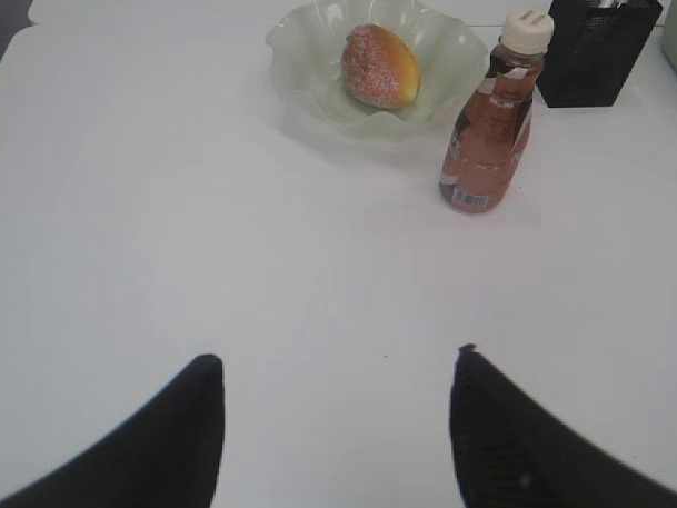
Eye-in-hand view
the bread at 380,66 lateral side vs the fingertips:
right
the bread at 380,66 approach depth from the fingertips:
43 cm
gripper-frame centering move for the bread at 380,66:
4 cm right, 5 cm up
